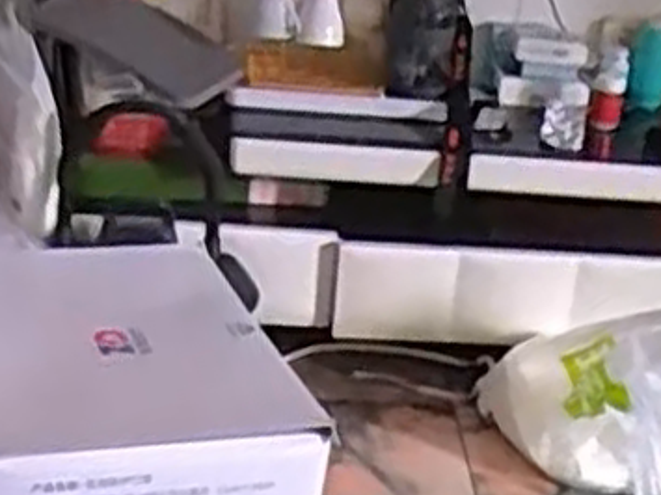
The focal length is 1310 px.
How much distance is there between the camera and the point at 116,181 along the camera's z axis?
1.97 meters

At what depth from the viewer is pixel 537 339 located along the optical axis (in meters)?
1.96

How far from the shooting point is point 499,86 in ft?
7.05

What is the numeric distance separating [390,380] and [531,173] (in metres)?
0.39

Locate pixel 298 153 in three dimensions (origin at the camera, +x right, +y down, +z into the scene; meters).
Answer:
(-0.048, -0.142, 1.998)

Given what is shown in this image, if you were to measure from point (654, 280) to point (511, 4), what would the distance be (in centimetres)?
68.6

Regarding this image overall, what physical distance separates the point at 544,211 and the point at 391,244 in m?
0.24

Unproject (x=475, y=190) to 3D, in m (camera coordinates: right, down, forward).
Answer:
(0.224, -0.087, 2.020)

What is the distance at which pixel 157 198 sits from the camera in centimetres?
197.7

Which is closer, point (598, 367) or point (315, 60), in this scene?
point (598, 367)

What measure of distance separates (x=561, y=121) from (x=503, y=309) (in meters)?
0.33

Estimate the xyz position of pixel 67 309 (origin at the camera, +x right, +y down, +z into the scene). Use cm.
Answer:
(-16.0, 3.8, 80.1)

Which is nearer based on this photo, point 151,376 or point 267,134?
point 151,376

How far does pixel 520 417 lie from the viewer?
1.92 meters

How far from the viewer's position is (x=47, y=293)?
2.660 feet

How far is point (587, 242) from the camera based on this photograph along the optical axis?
202.9 cm

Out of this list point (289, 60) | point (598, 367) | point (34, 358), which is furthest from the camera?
point (289, 60)

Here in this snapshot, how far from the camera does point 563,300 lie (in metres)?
2.03

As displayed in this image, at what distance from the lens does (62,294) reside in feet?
2.67

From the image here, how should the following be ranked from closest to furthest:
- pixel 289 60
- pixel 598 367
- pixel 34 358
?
pixel 34 358
pixel 598 367
pixel 289 60

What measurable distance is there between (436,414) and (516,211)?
339mm

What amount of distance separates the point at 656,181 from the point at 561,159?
150mm

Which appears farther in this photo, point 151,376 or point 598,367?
point 598,367
